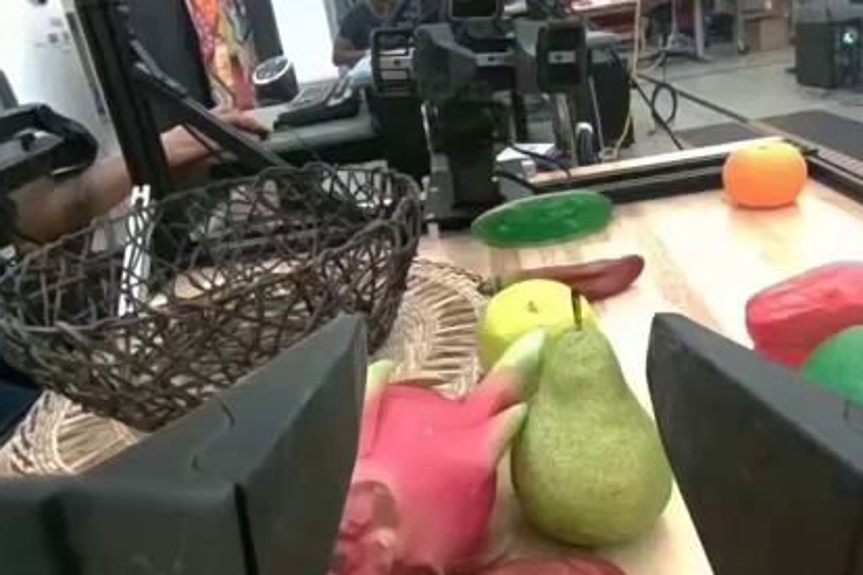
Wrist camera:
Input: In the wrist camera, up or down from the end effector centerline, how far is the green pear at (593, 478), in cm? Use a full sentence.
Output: In the wrist camera image, the vertical offset of the green pear at (593, 478) from the gripper's pointing line is 14.4 cm down.
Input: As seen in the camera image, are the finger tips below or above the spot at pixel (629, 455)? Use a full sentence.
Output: In the camera image, the finger tips are above the spot at pixel (629, 455).
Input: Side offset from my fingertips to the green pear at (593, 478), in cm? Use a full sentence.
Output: In the left-right direction, the green pear at (593, 478) is displaced from the claw by 5.1 cm to the right.
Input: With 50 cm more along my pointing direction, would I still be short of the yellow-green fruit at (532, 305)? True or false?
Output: false
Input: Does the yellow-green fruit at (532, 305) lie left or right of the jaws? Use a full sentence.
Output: Relative to my fingers, the yellow-green fruit at (532, 305) is on my right.
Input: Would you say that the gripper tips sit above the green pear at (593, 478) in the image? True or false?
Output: True.
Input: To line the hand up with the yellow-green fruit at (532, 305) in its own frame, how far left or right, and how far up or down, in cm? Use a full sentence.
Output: To line the gripper up with the yellow-green fruit at (532, 305) in its own frame, it should move 4.1 cm to the right and 13.2 cm down.
